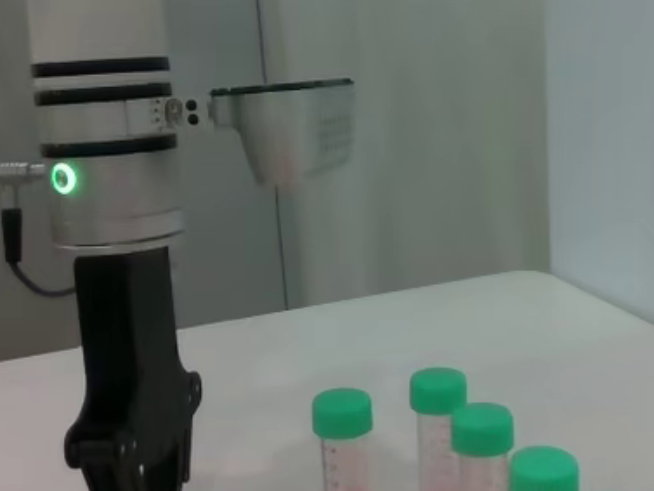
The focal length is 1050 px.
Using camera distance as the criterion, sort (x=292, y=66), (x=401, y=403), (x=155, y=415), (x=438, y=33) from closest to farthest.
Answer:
(x=155, y=415) < (x=401, y=403) < (x=438, y=33) < (x=292, y=66)

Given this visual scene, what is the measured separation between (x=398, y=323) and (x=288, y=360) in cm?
10.6

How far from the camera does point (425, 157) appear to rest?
149.0 cm

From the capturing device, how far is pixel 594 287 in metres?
0.875

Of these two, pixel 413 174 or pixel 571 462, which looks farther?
pixel 413 174

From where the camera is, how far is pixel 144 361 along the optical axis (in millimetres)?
463

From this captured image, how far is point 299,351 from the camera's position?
786 millimetres

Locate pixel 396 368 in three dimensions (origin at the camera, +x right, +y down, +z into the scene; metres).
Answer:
(0.049, 0.087, 0.745)

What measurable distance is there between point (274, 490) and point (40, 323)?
1614 mm

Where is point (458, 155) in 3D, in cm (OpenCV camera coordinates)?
(17.6, -12.1, 139.4)

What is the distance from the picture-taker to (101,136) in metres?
0.428

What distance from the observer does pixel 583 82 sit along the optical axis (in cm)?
83.6

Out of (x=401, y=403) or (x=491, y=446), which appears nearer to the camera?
(x=491, y=446)

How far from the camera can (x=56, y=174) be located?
17.09 inches

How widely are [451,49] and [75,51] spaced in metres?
0.988

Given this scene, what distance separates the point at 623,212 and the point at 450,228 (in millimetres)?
652

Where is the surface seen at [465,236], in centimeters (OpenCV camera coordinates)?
(18.9, -1.1, 142.3)

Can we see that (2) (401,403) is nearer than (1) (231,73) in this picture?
Yes

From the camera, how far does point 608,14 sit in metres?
0.788

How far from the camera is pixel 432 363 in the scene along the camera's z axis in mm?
748

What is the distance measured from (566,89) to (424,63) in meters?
0.595

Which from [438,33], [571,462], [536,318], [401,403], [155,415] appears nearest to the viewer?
[571,462]

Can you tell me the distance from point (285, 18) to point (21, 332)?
792 millimetres
